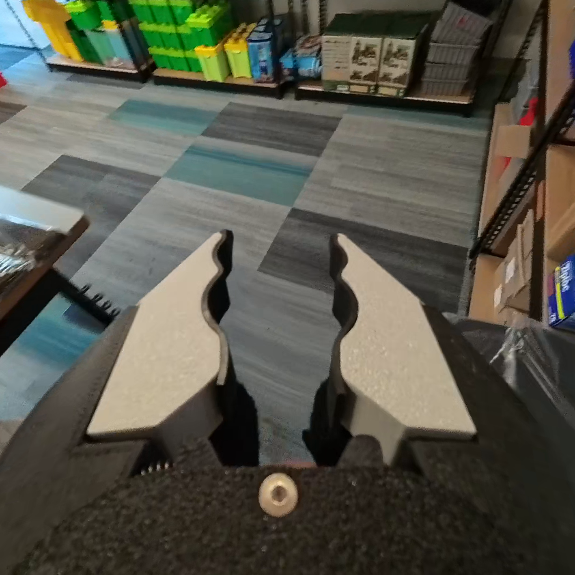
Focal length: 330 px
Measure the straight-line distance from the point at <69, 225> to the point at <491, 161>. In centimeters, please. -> roughly 194.0 cm
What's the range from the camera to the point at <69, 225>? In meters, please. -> roughly 0.764 m
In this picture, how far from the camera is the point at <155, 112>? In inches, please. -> roughly 99.5 in
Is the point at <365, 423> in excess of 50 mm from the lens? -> yes
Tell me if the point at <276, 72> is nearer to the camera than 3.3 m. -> yes
